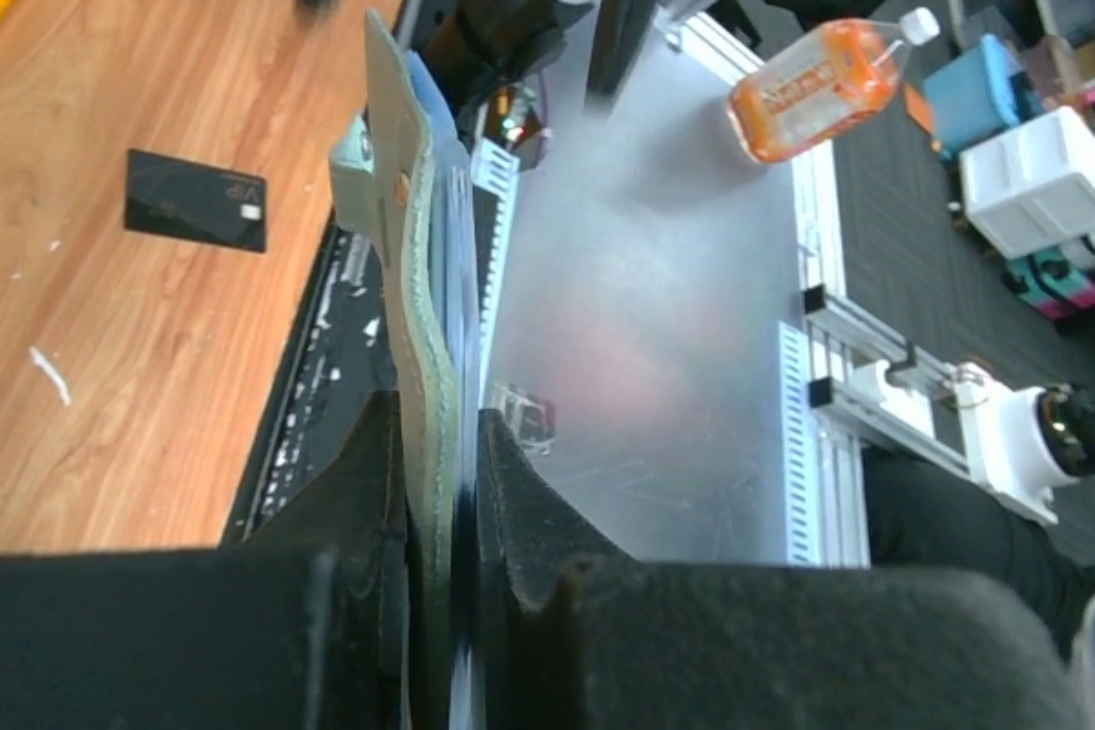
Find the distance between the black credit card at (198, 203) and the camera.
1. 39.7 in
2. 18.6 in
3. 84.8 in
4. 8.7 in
2. 18.6 in
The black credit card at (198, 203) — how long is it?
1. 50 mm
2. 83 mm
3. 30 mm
2. 83 mm
